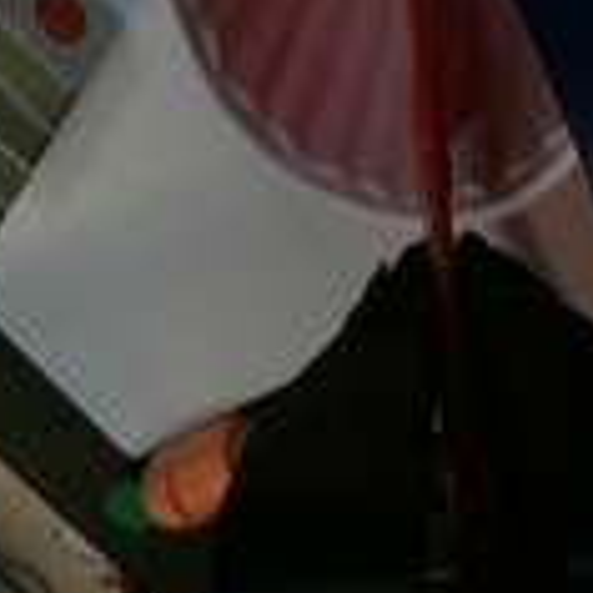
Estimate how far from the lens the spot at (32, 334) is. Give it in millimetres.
The depth is 471 mm.

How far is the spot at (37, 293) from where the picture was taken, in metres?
0.448 m or so.

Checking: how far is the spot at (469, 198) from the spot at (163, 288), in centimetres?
Roughly 27.2 cm.

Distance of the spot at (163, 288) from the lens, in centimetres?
41.6 cm from the camera.

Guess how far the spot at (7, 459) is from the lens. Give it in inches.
Close to 22.3 in.

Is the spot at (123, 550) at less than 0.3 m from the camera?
no

